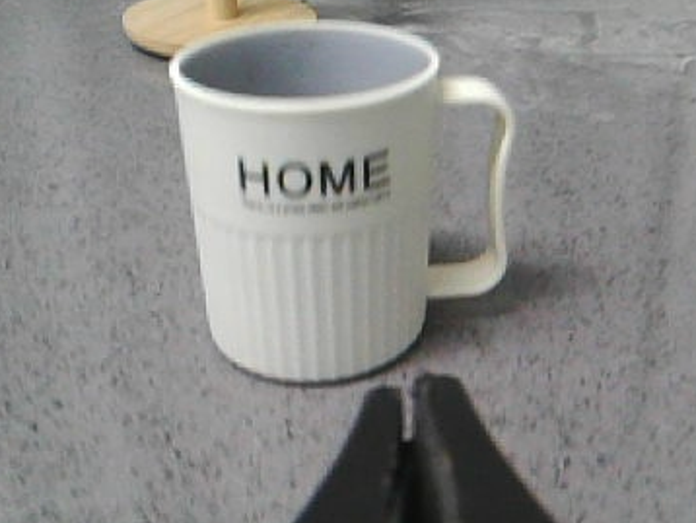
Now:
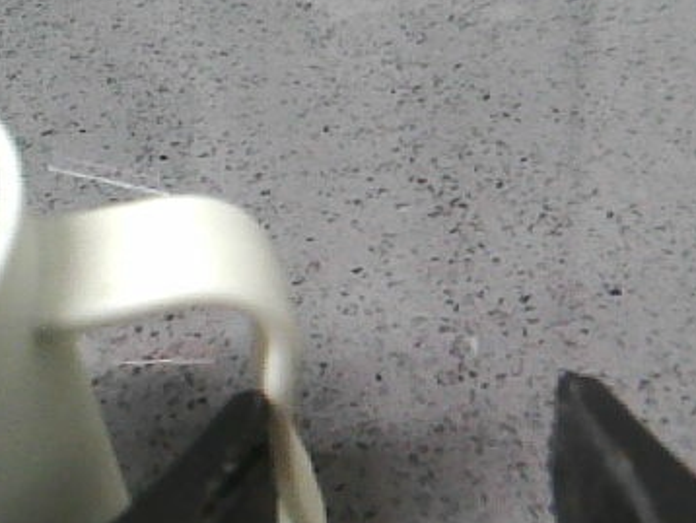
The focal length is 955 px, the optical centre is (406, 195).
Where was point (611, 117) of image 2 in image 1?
[662, 165]
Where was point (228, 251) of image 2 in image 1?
[494, 97]
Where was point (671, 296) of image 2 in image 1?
[682, 234]
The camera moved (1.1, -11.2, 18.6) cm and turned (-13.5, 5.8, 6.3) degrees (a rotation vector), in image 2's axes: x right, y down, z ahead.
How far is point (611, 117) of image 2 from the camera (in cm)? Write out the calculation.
Match in image 1: (662, 165)
Lens distortion: small
With the camera's turn undone = (662, 165) rotated by (13.5, -5.8, -6.3) degrees = (551, -86)
Disparity in y = -86 - 117 = -203 px
Pixels from centre = -86 - 195 = -281 px
Depth = (focal length * move down - pixels from centre * move ahead) / disparity = (955 * (-11.2) - (-281) * 18.6) / (-203) = (-10696 - (-5226.6)) / (-203) = -5469.4 / (-203) = 26.9 cm
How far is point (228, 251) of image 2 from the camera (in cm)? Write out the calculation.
Match in image 1: (494, 97)
Lens distortion: small
With the camera's turn undone = (494, 97) rotated by (13.5, -5.8, -6.3) degrees = (374, -144)
Disparity in y = -144 - 251 = -395 px
Pixels from centre = -144 - 195 = -339 px
Depth = (focal length * move down - pixels from centre * move ahead) / disparity = (955 * (-11.2) - (-339) * 18.6) / (-395) = (-10696 - (-6305.4)) / (-395) = -4390.6 / (-395) = 11.1 cm
